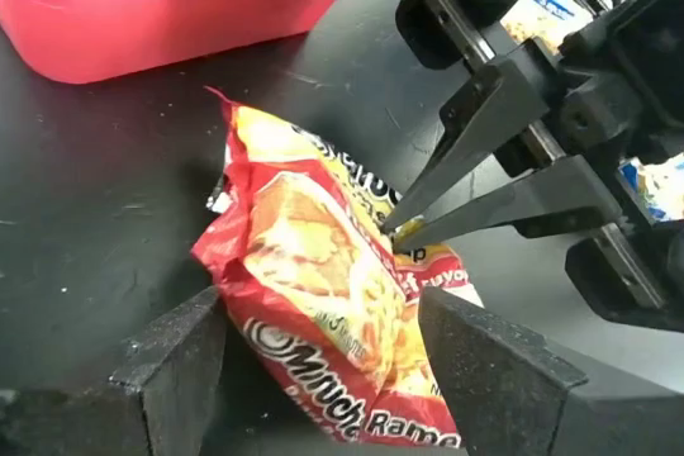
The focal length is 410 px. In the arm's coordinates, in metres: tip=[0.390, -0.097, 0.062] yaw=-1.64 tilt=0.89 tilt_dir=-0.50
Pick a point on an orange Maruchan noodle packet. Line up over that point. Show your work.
Orange Maruchan noodle packet: at (318, 289)
Where the gripper would land: (321, 305)
Offset right in the picture ≈ 0.001 m
Offset up in the picture ≈ 0.004 m
Picture right, in the arm's axes = (cos(yaw), sin(yaw)) = (cos(-1.64), sin(-1.64)) = (-0.069, -0.998)
Picture up, in the arm's axes = (-sin(yaw), cos(yaw)) = (0.998, -0.069)
Move = offset right × picture right + offset up × picture up = 0.001 × (-0.069, -0.998) + 0.004 × (0.998, -0.069) = (0.004, -0.001) m
Goal = tip + move = (0.390, -0.097) + (0.004, -0.001) = (0.394, -0.098) m
Length of the move = √(0.004² + (-0.001)²) = 0.004 m
Lined up before moving (within 0.02 m)? 0.004 < 0.02, so yes
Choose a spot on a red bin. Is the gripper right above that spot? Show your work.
Red bin: at (85, 39)
Where the gripper would land: (321, 305)
Offset right in the picture ≈ -0.076 m
Offset up in the picture ≈ 0.098 m
Picture right, in the arm's axes = (cos(yaw), sin(yaw)) = (cos(-1.64), sin(-1.64)) = (-0.069, -0.998)
Picture up, in the arm's axes = (-sin(yaw), cos(yaw)) = (0.998, -0.069)
Move = offset right × picture right + offset up × picture up = -0.076 × (-0.069, -0.998) + 0.098 × (0.998, -0.069) = (0.103, 0.069) m
Goal = tip + move = (0.390, -0.097) + (0.103, 0.069) = (0.493, -0.028) m
Length of the move = √(0.103² + 0.069²) = 0.124 m
Lined up (within 0.02 m)? 0.124 ≥ 0.02, so no
